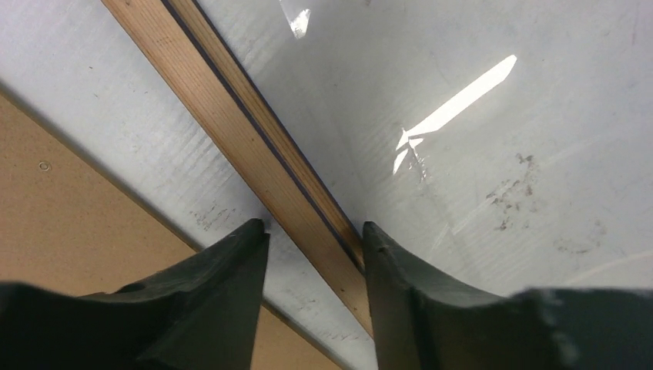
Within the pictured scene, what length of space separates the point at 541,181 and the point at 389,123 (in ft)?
0.251

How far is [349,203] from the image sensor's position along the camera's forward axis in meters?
0.149

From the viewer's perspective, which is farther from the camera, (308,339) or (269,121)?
(308,339)

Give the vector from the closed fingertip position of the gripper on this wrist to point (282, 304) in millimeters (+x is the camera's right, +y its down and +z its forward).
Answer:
(-17, 42, 21)

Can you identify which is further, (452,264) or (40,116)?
(452,264)

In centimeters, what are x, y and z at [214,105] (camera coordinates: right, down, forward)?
(-3.7, -2.8, 11.1)

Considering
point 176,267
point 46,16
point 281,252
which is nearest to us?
point 176,267

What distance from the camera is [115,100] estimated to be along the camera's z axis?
0.127 m

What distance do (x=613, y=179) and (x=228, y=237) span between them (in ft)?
0.558

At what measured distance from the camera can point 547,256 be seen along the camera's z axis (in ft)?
0.545

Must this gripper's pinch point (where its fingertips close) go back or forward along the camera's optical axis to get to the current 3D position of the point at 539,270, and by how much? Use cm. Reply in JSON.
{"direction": "forward", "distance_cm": 2.0}

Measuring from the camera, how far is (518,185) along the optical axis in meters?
0.149

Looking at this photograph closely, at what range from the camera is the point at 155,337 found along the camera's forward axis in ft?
0.179

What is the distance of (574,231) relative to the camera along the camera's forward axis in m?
0.161

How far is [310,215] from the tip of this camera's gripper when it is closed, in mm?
19

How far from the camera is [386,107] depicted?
0.436ft

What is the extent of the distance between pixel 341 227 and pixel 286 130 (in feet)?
0.156

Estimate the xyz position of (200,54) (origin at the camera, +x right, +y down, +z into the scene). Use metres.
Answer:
(-0.040, -0.043, 0.106)

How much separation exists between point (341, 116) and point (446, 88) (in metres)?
0.043

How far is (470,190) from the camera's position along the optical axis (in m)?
0.149

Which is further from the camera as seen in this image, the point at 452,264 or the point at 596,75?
the point at 452,264

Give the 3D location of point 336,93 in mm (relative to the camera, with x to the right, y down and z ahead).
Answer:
(5, -37, 130)

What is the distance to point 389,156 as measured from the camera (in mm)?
141

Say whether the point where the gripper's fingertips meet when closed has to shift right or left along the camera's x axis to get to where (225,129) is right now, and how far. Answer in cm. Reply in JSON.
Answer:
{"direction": "left", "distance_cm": 2.9}

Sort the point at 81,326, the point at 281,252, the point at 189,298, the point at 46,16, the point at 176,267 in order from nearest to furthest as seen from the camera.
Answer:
the point at 81,326 < the point at 189,298 < the point at 176,267 < the point at 46,16 < the point at 281,252

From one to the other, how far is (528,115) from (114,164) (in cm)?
17.3

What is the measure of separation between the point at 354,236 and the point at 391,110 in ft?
0.188
